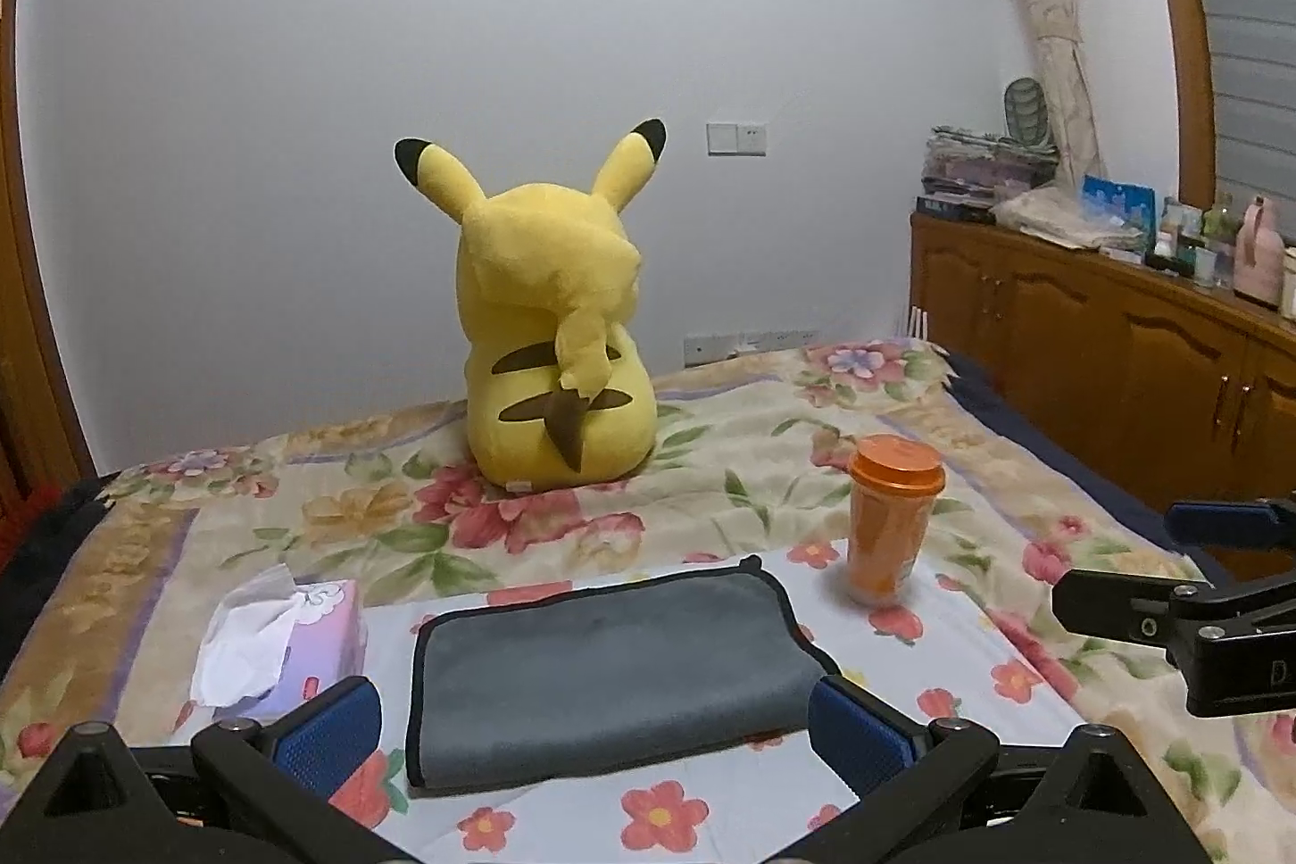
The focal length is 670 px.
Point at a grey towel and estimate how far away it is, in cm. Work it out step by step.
Position in the image: (625, 674)
Edges: (410, 714), (805, 640)
Size in the image = sqrt((805 - 410)^2 + (714 - 640)^2) = 402 px
Real size ≈ 29.8 cm
Depth = focal length * real size / size in the image = 670 * 29.8 / 402 = 49.7 cm
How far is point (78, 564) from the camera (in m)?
0.625
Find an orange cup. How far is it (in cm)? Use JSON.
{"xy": [897, 477], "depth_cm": 47.5}
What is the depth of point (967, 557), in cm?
61.1
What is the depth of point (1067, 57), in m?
1.103
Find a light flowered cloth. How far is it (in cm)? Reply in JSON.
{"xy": [386, 504], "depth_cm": 80.0}
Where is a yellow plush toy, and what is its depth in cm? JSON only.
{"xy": [545, 270], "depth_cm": 66.2}
